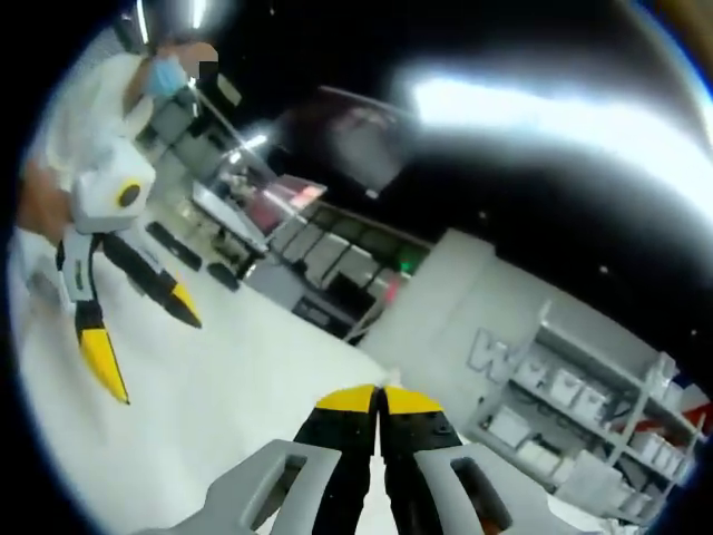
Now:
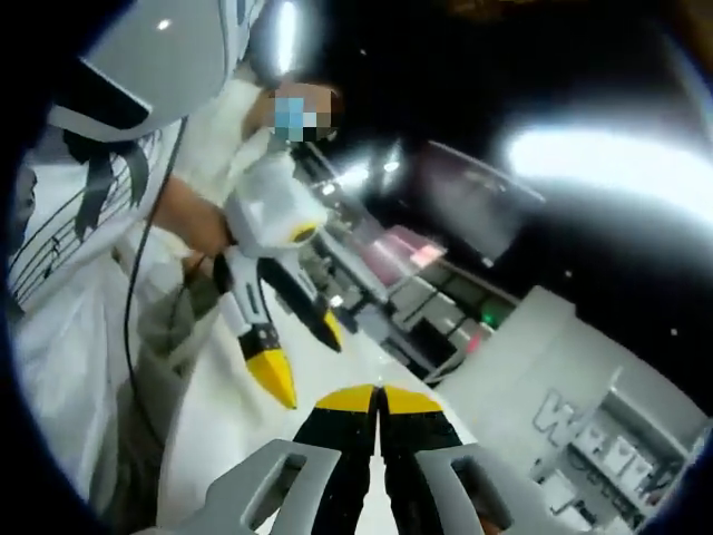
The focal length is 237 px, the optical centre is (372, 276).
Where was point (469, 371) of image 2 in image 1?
[391, 320]
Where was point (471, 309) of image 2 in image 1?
[388, 258]
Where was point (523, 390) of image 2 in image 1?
[450, 333]
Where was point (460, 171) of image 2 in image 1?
[347, 109]
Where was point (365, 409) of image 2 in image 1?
on the gripper
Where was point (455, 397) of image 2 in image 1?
[381, 349]
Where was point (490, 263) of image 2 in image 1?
[375, 195]
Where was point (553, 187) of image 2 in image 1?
[464, 134]
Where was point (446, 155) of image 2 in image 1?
[334, 97]
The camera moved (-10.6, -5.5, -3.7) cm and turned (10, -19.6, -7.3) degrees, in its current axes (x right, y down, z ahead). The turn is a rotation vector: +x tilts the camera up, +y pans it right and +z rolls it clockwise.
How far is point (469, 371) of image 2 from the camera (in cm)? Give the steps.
Same point in image 1: (391, 320)
Lens distortion: too large to triangulate
Estimated depth ≈ 256.1 cm
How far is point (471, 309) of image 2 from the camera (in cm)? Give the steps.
Same point in image 1: (388, 258)
Lens distortion: too large to triangulate
Estimated depth ≈ 392.0 cm
